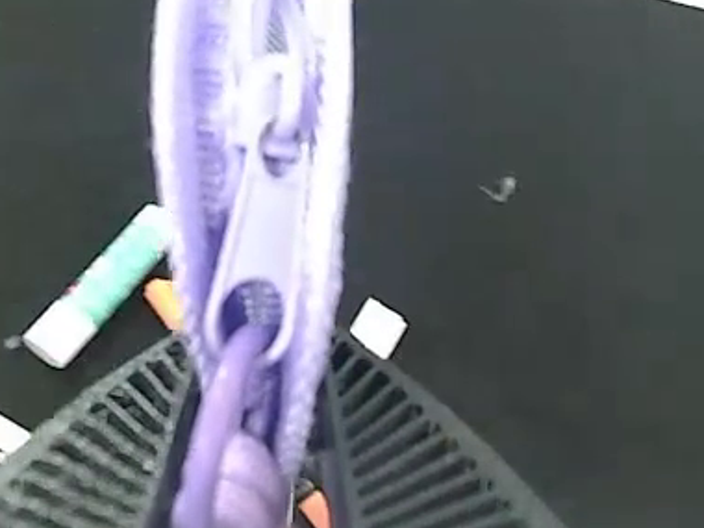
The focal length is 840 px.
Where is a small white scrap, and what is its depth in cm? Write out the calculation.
Position in the image: (377, 326)
Edge pixels: (358, 314), (399, 342)
Size in the image = √((399 − 358)² + (342 − 314)²) = 50 px
True size ≈ 2.4 cm
Distance from the camera = focal length × true size / size in the image = 840 × 2.4 / 50 = 40.3 cm
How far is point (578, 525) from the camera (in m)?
0.38
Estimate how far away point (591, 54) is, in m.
0.51
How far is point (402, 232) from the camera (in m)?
0.42
